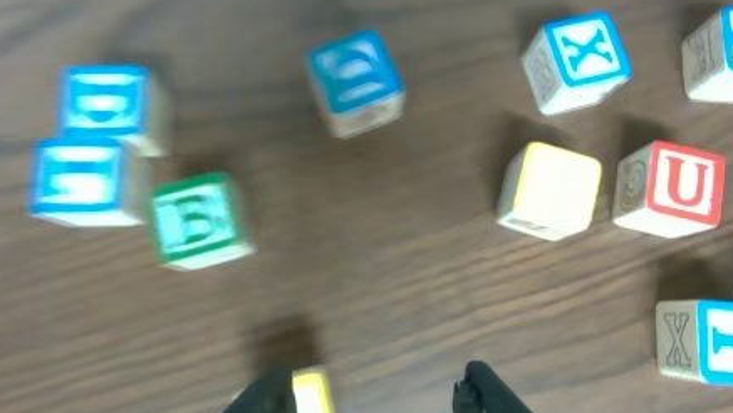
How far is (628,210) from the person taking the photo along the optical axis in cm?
22.7

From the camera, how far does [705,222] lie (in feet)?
0.698

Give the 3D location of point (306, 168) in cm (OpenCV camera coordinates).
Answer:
(-2.7, -1.7, 24.4)

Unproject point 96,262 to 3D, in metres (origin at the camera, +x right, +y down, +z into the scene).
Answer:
(-0.116, 0.024, 0.233)

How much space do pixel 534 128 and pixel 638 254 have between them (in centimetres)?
7.2

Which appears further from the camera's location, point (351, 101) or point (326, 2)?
point (326, 2)

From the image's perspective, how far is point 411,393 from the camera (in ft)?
0.744

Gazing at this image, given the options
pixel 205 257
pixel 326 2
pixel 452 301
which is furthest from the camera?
pixel 326 2

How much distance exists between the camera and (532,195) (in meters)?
0.213

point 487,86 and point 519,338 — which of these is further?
point 487,86

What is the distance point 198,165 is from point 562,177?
0.155 meters

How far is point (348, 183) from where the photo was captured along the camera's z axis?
0.243 m

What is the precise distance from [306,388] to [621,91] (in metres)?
0.195

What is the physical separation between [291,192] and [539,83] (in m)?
0.121

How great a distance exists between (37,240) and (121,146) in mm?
63

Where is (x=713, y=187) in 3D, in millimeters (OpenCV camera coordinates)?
(139, -8, 216)

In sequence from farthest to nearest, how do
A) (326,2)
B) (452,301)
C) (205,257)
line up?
1. (326,2)
2. (452,301)
3. (205,257)

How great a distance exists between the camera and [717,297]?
0.238m

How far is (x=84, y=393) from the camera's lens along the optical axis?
22.3 centimetres

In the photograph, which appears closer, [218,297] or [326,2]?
[218,297]

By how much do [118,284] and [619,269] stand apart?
21.7cm

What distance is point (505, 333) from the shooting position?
9.15 inches

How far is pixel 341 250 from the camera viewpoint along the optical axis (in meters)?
0.237
